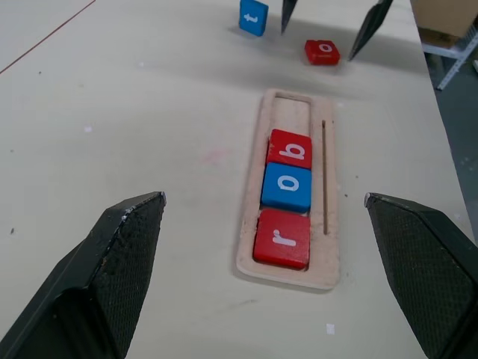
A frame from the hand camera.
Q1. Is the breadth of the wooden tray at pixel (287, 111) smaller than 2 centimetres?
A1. no

